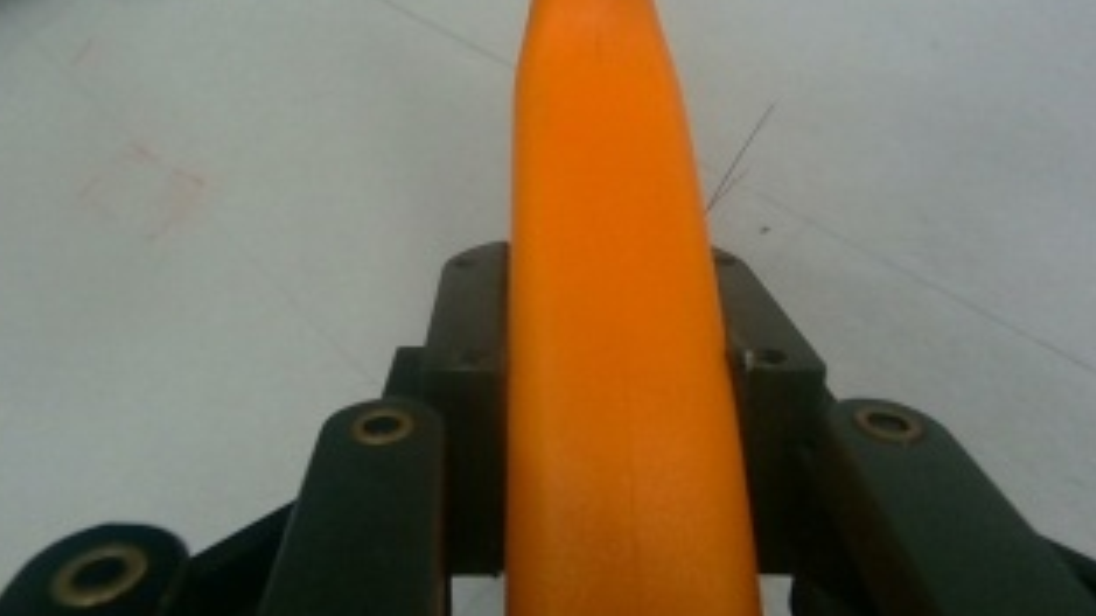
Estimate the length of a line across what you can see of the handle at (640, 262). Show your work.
Physical size: about 2.3 cm
Endpoints: (509, 262), (712, 262)
Size in pixels = 712 - 509 = 203 px
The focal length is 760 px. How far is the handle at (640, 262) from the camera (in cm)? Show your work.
Depth = focal length * physical size / size in pixels = 760 * 2.3 / 203 = 8.6 cm
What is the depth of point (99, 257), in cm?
22.9
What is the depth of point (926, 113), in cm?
17.9
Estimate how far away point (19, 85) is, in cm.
29.1
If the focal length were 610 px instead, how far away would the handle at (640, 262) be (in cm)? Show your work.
Depth = focal length * physical size / size in pixels = 610 * 2.3 / 203 = 6.9 cm
